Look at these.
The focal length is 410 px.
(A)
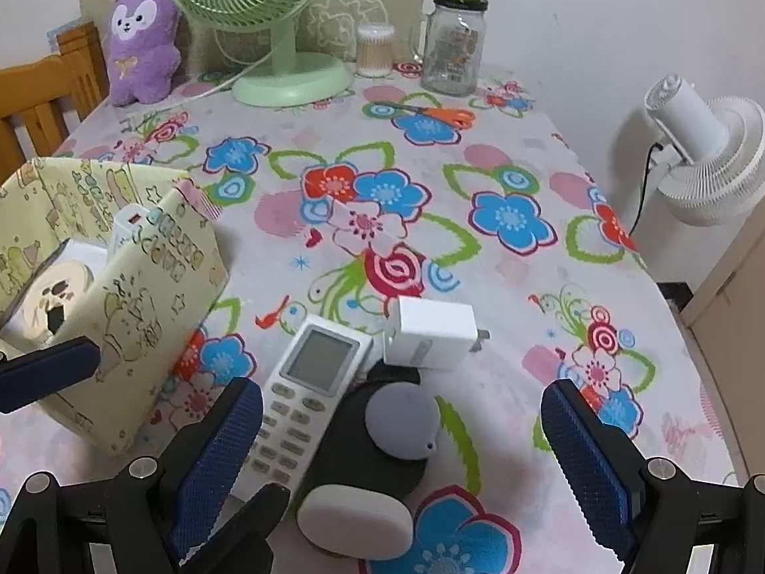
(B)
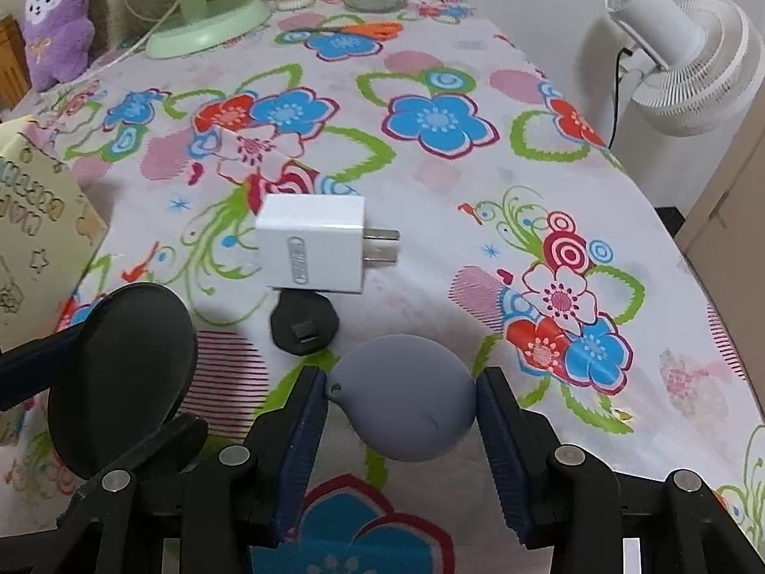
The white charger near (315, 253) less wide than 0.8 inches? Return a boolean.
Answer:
False
